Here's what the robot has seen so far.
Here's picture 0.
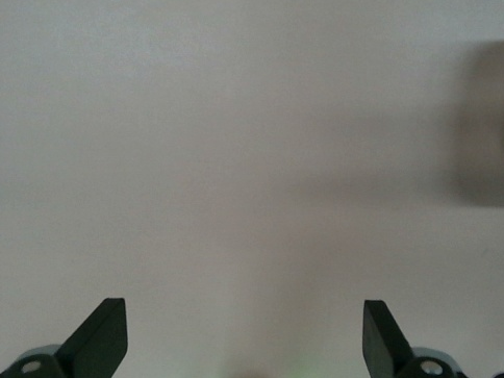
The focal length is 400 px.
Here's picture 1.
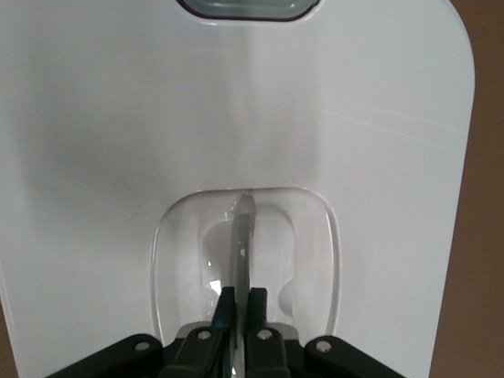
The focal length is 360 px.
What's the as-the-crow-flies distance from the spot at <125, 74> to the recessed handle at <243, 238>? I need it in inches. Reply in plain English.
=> Close to 3.6 in.
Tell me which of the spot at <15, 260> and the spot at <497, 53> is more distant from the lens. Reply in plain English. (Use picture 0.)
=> Probably the spot at <15, 260>.
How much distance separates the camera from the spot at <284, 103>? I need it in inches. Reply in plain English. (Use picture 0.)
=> Its depth is about 23.6 in.
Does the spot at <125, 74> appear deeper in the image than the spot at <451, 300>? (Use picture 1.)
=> no
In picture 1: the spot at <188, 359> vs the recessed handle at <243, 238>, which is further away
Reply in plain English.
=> The recessed handle at <243, 238> is more distant.
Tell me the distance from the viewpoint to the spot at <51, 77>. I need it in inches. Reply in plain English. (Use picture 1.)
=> 6.0 in.
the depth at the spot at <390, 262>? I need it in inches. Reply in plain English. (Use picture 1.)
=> The camera is 7.6 in from the spot at <390, 262>.
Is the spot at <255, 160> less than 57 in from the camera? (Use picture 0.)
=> yes
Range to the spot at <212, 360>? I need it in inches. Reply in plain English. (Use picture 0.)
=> Close to 28.8 in.
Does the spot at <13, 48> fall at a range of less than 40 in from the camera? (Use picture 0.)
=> yes
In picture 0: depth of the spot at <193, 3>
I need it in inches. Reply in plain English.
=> Depth: 22.2 in.
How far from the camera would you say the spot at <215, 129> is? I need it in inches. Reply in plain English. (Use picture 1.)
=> 6.5 in or so.
